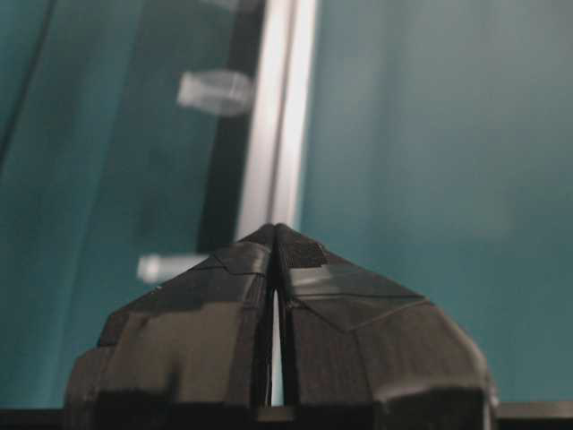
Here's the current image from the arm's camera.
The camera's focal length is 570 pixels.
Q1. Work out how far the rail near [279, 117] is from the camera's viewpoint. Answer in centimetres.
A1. approx. 34.5 cm

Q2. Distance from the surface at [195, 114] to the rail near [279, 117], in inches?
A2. approx. 2.8 in

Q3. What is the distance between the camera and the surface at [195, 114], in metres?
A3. approx. 0.385 m

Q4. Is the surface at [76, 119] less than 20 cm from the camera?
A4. nope

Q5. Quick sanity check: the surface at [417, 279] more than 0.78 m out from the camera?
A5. nope

